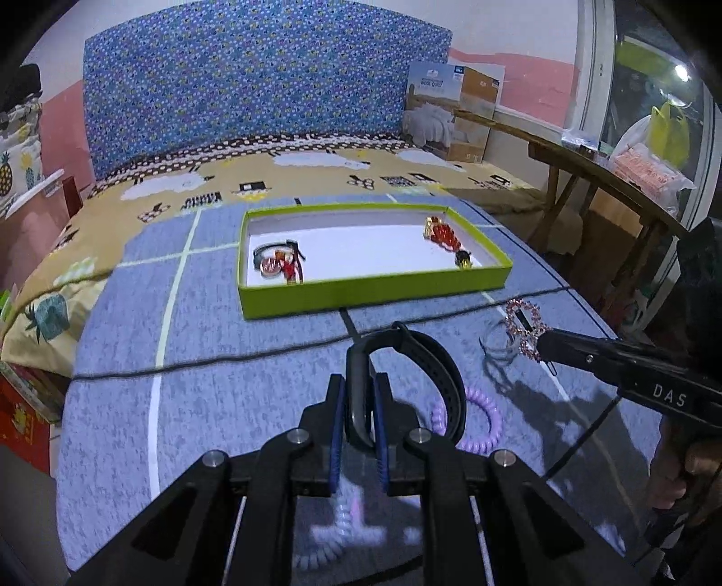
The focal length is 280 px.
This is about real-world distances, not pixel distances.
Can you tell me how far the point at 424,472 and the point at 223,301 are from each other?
0.220m

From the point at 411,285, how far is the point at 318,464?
7.50 inches

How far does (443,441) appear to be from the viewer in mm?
75

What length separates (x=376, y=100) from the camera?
1.179 metres

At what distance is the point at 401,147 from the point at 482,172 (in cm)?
42.8

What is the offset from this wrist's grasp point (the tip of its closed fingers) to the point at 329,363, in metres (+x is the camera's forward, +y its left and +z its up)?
(0.063, 0.020, -0.003)

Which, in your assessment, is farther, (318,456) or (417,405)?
(417,405)

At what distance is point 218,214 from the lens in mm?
355

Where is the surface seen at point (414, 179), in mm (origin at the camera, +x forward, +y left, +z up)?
(805, -183, 418)

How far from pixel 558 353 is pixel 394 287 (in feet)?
0.471

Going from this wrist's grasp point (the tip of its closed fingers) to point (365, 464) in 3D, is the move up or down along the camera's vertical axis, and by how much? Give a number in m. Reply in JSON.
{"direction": "down", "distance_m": 0.054}

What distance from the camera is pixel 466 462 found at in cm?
7.0

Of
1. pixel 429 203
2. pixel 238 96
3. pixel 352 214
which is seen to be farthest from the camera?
pixel 238 96

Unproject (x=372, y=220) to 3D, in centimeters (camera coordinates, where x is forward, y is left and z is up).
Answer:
(35.1, -2.1, 11.8)

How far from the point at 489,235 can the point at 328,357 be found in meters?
0.334

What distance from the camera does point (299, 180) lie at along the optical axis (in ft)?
2.277

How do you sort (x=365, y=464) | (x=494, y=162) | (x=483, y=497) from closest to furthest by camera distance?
(x=483, y=497)
(x=365, y=464)
(x=494, y=162)

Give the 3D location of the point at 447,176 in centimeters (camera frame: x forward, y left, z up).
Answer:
(90.8, -33.7, 49.6)

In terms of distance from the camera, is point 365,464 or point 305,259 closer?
point 365,464

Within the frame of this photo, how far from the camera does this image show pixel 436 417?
6.44 inches

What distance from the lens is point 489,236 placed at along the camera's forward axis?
38.6 cm

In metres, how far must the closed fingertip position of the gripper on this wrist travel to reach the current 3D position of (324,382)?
0.058

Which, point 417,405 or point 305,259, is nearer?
point 417,405

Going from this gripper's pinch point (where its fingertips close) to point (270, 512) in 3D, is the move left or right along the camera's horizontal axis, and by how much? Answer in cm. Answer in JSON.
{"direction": "left", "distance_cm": 1.9}

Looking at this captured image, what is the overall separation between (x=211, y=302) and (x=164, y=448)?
13.7 centimetres

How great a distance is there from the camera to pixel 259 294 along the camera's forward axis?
201 millimetres

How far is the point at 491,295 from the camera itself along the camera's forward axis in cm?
27.5
